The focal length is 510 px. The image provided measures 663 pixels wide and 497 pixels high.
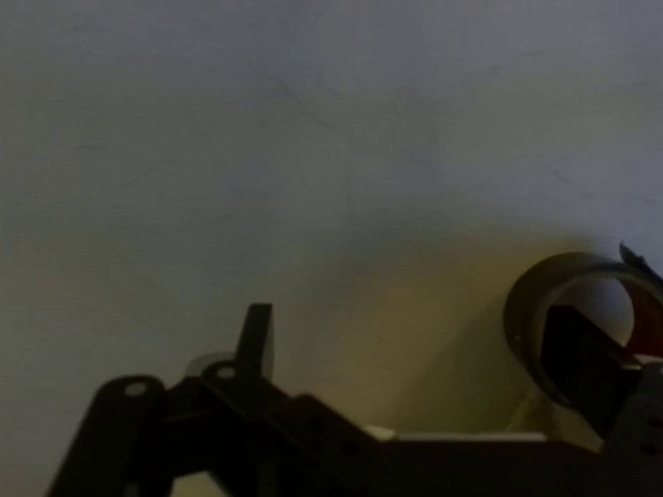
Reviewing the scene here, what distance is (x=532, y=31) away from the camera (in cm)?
15.9

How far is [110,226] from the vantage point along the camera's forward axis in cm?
17.3

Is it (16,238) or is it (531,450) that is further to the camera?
(16,238)

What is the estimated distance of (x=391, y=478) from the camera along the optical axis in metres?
0.075

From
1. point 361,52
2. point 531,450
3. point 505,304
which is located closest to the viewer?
point 531,450

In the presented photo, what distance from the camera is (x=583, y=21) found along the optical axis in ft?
0.520

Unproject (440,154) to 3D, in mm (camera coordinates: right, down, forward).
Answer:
(36, -31, 168)

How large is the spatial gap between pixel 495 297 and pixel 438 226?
1.34 inches

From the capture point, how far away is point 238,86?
16.2 centimetres

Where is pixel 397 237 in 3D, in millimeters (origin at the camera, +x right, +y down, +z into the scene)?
(23, -4, 175)

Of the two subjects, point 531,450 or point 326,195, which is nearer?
point 531,450

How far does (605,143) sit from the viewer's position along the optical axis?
0.168m

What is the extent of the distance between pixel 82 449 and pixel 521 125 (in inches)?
5.95

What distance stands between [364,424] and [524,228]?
93 millimetres

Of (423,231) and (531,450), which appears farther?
(423,231)

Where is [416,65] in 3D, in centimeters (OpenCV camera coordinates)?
(2.7, -5.8, 16.1)

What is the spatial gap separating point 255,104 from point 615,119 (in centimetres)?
11.6

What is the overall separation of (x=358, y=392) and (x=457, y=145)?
0.314ft

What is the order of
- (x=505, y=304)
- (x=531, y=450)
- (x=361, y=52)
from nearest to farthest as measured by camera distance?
(x=531, y=450) < (x=361, y=52) < (x=505, y=304)

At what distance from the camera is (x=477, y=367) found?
7.41 inches

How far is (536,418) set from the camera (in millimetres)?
184

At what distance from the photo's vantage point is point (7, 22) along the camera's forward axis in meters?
0.157

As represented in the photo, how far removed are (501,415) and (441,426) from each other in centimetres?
2.3
